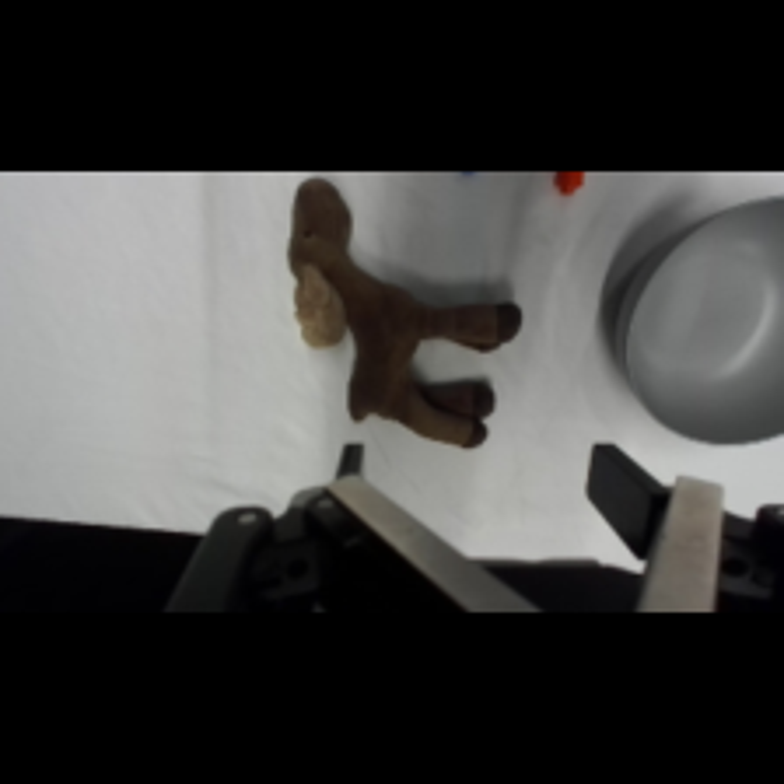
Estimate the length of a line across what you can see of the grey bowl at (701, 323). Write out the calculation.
Real size ≈ 16.4 cm
Edge pixels: (700, 225), (700, 439)
Size in pixels = 439 - 225 = 214 px
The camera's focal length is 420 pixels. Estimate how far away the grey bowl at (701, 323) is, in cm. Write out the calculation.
Depth = focal length * real size / size in pixels = 420 * 16.4 / 214 = 32.2 cm
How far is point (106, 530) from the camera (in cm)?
44.7
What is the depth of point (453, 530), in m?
0.430
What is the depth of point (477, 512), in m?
0.422
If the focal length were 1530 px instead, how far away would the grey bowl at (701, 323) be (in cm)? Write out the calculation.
Depth = focal length * real size / size in pixels = 1530 * 16.4 / 214 = 117.3 cm
